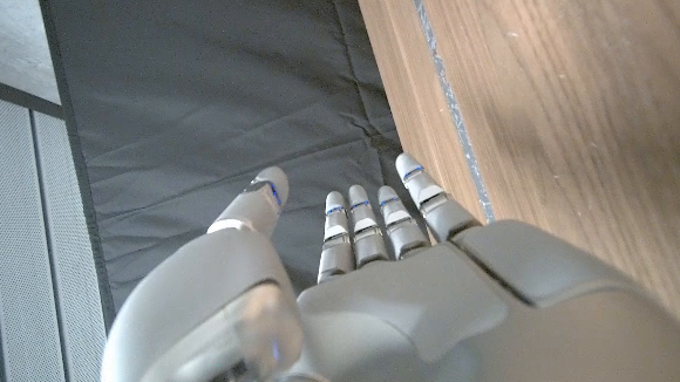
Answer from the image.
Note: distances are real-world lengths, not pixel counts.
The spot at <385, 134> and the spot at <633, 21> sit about 0.458 m from each other.
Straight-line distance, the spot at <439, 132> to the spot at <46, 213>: 1.751 m.
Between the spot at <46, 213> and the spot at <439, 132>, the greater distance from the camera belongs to the spot at <46, 213>.
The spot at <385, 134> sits 0.559 m from the camera.
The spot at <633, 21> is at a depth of 0.105 m.
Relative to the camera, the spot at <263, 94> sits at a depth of 0.603 m.
